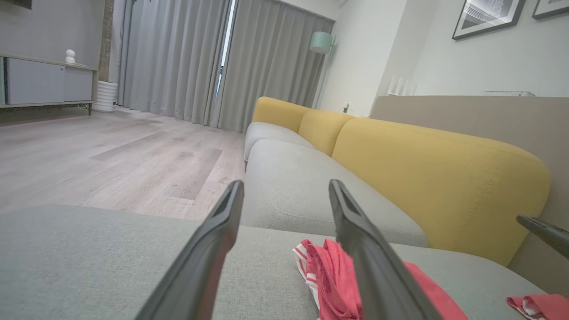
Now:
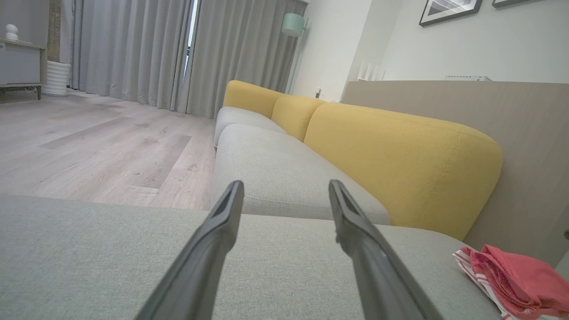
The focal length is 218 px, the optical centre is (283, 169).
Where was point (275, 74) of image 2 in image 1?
[303, 90]
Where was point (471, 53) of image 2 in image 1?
[511, 67]
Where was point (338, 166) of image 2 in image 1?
[368, 183]
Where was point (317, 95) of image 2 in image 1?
[345, 110]
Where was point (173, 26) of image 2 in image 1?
[208, 48]
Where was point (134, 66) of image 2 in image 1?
[172, 85]
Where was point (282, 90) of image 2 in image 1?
[309, 105]
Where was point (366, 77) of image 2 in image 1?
[396, 92]
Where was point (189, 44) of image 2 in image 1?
[222, 64]
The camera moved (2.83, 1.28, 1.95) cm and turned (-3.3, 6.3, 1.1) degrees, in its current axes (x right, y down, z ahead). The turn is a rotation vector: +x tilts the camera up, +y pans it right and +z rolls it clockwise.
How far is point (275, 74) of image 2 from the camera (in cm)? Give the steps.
Same point in image 1: (303, 90)
Lens distortion: small
With the camera's turn undone = (303, 90) rotated by (3.3, -6.3, -1.1) degrees = (277, 76)
Disparity in x = 277 - 275 = 2 px, too small to triangulate
Estimated depth ≈ 341.0 cm
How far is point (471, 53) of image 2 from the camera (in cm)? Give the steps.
Same point in image 1: (511, 67)
Lens distortion: too large to triangulate
Estimated depth ≈ 111.9 cm
